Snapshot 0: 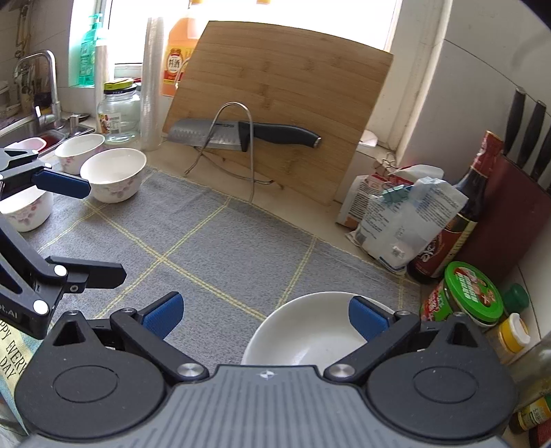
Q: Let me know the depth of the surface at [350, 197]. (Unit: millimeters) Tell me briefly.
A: Somewhere near 384 millimeters.
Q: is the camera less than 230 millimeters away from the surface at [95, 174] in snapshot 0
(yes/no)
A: No.
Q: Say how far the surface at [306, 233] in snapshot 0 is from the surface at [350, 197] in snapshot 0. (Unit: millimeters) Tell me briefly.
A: About 91 millimeters, straight-line.
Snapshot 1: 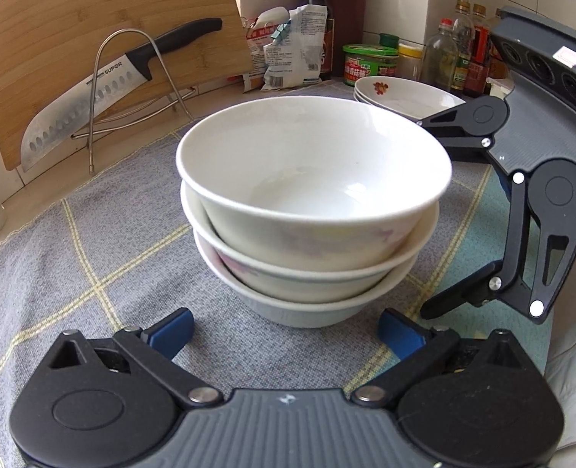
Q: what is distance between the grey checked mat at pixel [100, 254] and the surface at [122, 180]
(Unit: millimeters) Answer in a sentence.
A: My estimate is 94 millimeters.
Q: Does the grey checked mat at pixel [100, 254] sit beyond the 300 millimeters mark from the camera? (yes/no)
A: No.
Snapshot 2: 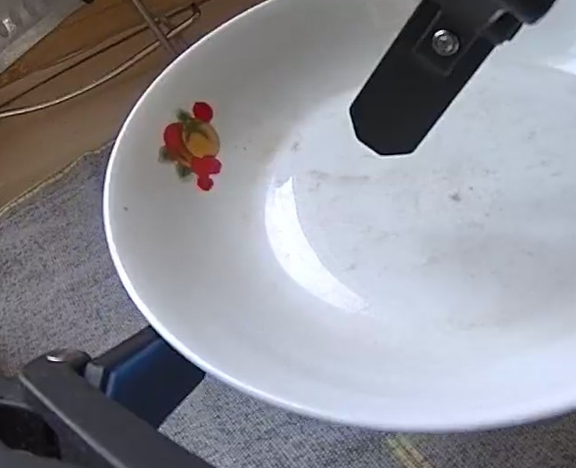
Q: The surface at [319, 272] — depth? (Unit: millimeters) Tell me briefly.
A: About 167 millimeters from the camera.
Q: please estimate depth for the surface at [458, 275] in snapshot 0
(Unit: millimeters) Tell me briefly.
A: Looks like 252 millimeters.
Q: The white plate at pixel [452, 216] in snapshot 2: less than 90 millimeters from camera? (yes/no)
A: No.
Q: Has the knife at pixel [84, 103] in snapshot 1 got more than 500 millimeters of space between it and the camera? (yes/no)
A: No.
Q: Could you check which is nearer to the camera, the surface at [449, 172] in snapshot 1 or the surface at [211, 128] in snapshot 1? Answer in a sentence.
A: The surface at [449, 172] in snapshot 1 sits closer.
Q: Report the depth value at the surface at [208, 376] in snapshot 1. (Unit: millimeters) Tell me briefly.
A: Approximately 127 millimeters.
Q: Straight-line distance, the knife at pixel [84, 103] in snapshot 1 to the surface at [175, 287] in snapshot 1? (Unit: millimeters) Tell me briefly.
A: Somewhere around 250 millimeters.
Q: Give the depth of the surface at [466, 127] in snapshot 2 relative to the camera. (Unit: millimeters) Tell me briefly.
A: Maybe 184 millimeters.
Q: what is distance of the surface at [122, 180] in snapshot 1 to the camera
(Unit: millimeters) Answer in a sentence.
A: The surface at [122, 180] in snapshot 1 sits about 243 millimeters away.
